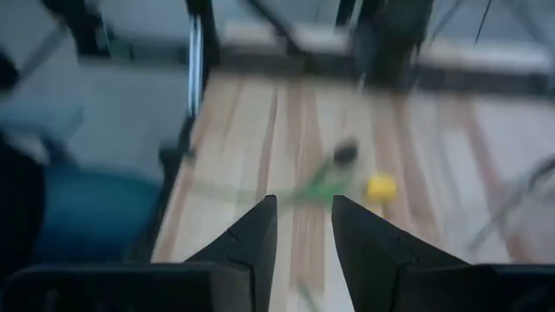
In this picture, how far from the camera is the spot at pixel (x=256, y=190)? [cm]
About 43.7 cm.
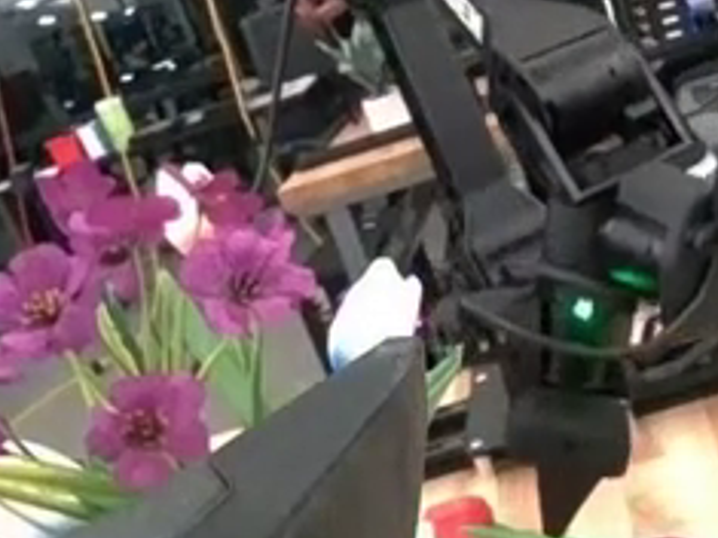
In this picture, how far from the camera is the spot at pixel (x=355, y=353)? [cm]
About 38.2 cm.
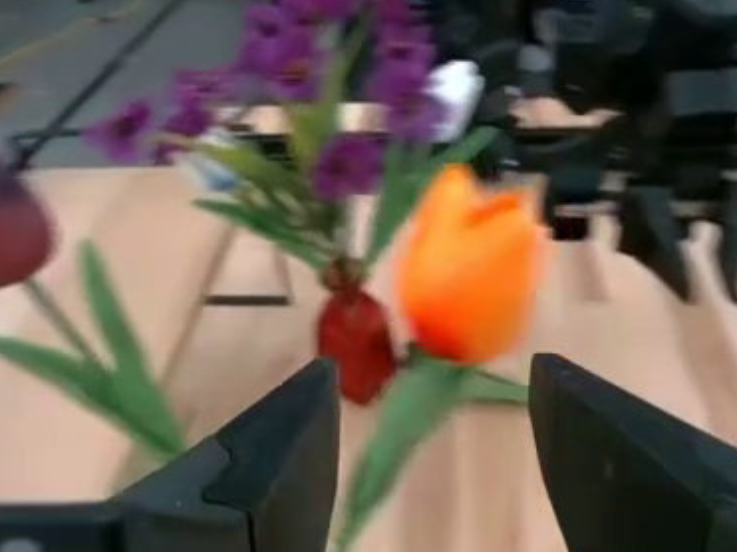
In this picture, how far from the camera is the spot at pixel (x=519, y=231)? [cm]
About 15.6 cm.
